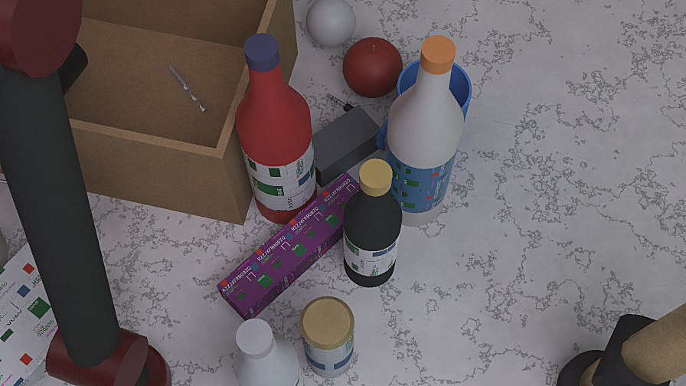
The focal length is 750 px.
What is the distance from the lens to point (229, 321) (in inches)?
33.75

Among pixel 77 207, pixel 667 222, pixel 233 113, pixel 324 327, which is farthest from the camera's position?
pixel 667 222

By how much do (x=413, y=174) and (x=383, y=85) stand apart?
0.193 meters

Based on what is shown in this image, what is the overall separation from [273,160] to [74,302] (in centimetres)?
24.9

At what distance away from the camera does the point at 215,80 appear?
997 millimetres

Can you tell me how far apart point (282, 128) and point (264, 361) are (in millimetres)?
225

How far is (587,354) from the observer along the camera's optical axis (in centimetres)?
80.3

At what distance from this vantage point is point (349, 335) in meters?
0.716

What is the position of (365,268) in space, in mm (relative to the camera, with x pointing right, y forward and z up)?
(25, 818, -82)

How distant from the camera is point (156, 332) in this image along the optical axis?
2.797 feet

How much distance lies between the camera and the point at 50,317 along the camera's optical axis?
0.833m

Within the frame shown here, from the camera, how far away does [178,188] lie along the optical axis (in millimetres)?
853

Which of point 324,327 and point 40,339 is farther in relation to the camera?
point 40,339

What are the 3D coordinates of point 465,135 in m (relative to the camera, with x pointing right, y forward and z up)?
(0.157, 0.962, 0.073)

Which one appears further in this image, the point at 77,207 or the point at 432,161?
the point at 432,161

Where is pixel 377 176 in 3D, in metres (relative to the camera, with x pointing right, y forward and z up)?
(0.031, 0.678, 0.015)

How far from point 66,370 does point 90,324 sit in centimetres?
8.6

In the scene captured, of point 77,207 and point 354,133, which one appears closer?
point 77,207

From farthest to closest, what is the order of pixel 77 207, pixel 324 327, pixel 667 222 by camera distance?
1. pixel 667 222
2. pixel 324 327
3. pixel 77 207

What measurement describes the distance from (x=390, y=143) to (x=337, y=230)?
0.144 meters

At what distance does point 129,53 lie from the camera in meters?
1.017

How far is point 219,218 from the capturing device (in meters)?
0.906

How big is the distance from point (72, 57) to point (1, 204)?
8.00 inches
